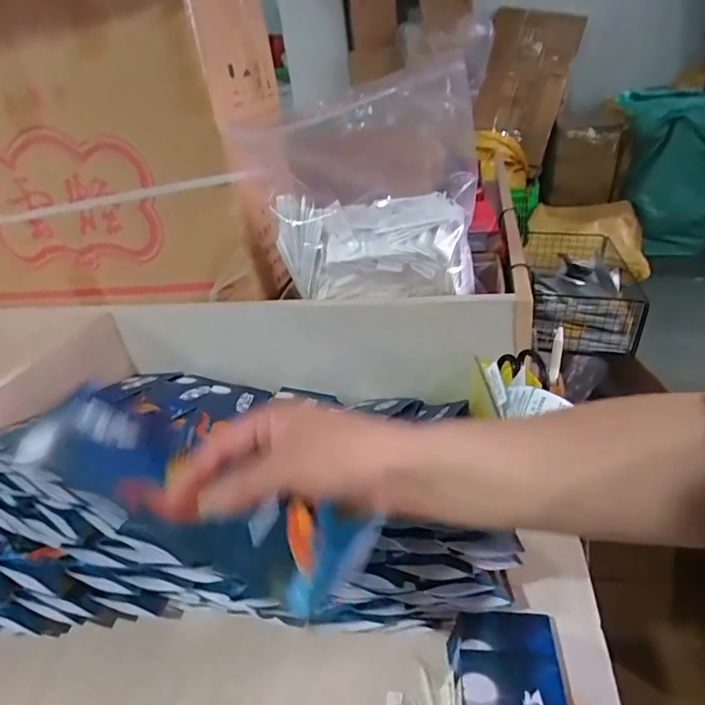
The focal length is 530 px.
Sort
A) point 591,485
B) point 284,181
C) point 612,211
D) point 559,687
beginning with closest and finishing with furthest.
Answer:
point 591,485 < point 559,687 < point 284,181 < point 612,211

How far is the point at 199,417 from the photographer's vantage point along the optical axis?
0.607 m

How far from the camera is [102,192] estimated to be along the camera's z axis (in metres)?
0.659

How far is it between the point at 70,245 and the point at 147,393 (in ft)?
0.771

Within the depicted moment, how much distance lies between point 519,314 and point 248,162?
1.222ft

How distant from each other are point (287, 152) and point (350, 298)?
0.634 feet

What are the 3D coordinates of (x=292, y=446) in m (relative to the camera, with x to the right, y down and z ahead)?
(-0.035, 0.055, 0.307)

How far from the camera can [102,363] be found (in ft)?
2.454

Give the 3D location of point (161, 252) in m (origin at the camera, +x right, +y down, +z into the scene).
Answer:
(-0.249, -0.130, 0.687)

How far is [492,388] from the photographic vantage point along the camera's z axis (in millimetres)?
541

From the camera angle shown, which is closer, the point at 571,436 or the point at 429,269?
the point at 571,436

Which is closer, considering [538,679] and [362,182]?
[538,679]

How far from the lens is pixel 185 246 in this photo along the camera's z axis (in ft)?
2.222

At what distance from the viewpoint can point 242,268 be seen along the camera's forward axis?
677mm

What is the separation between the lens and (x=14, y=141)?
0.647m

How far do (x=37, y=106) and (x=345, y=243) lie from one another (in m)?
0.399

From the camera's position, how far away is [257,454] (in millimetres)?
312

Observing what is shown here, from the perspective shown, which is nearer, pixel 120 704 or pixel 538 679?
pixel 538 679

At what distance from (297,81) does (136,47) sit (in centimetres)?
207.4

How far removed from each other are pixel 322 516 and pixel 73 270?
0.605 meters

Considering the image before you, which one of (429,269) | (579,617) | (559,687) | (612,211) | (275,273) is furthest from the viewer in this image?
(612,211)

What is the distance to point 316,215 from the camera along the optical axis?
633 mm

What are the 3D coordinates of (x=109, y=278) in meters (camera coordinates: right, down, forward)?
(-0.333, -0.101, 0.724)
